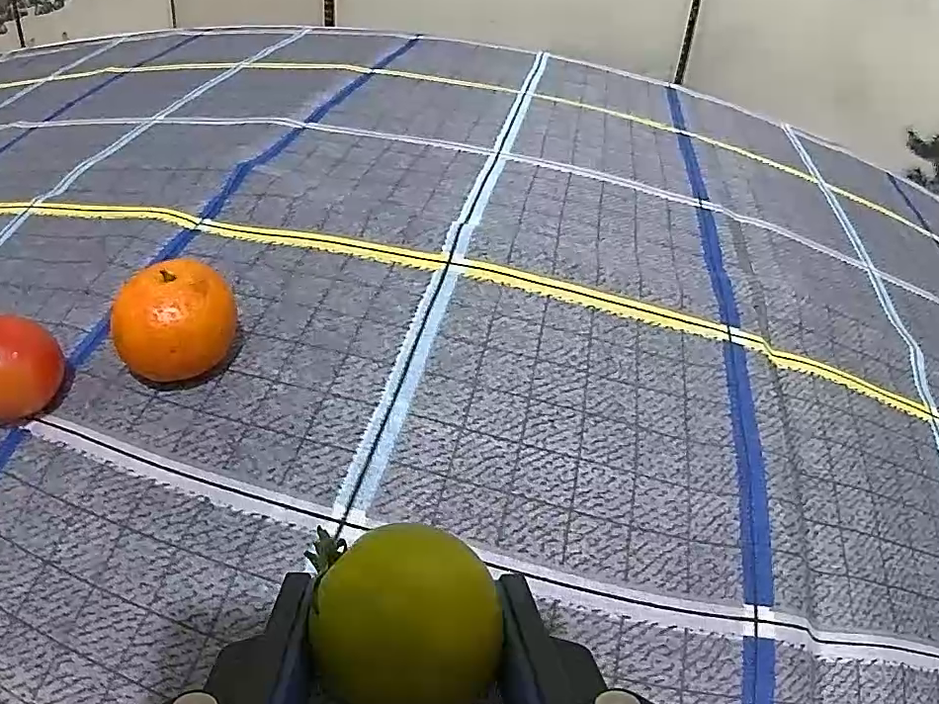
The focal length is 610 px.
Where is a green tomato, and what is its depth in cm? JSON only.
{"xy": [405, 620], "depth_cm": 9.6}
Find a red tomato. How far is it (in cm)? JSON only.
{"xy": [10, 368], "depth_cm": 14.5}
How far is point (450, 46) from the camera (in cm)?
41.2
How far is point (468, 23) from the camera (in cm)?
68.5
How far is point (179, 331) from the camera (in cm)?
15.5
